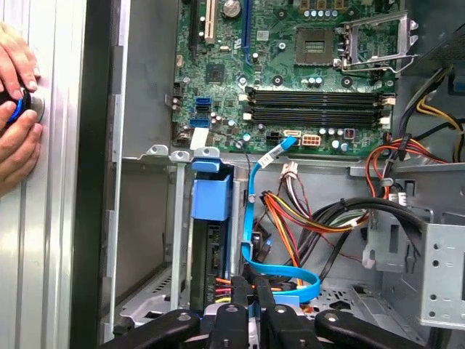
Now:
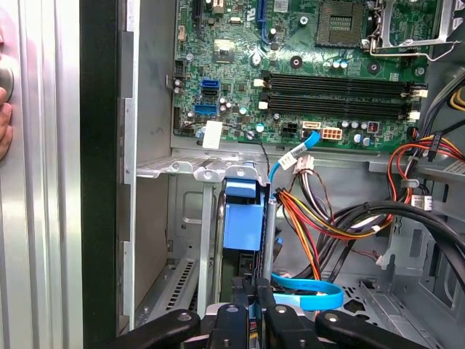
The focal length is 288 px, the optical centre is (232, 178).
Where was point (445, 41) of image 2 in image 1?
[404, 55]
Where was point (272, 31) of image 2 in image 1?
[255, 55]
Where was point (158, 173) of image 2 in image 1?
[141, 155]
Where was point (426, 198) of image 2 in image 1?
[399, 194]
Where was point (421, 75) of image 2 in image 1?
[390, 87]
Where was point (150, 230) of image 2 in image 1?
[146, 226]
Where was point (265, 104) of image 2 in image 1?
[249, 115]
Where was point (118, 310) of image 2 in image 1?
[101, 270]
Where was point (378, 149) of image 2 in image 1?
[357, 154]
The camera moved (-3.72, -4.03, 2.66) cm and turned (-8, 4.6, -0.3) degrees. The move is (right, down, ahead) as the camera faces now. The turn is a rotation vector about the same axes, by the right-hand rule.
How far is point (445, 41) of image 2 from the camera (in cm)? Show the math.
Match in image 1: (404, 55)
Lens distortion: small
With the camera's turn undone = (404, 55) rotated by (8, -4.6, 0.3) degrees = (386, 12)
Parallax in x = 386 - 445 = -59 px
Pixels from centre = 386 - 232 = 154 px
Depth = (focal length · move right - pixels from centre · move ahead) / parallax = (288 · (-3.72) - 154 · 2.66) / (-59) = (-1071.36 - 409.64) / (-59) = -1481 / (-59) = 25.1 cm
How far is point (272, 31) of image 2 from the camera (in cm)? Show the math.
Match in image 1: (255, 55)
Lens distortion: small
With the camera's turn undone = (255, 55) rotated by (8, -4.6, 0.3) degrees = (233, 5)
Parallax in x = 233 - 272 = -39 px
Pixels from centre = 233 - 232 = 1 px
Depth = (focal length · move right - pixels from centre · move ahead) / parallax = (288 · (-3.72) - 1 · 2.66) / (-39) = (-1071.36 - 2.66) / (-39) = -1074.02 / (-39) = 27.5 cm
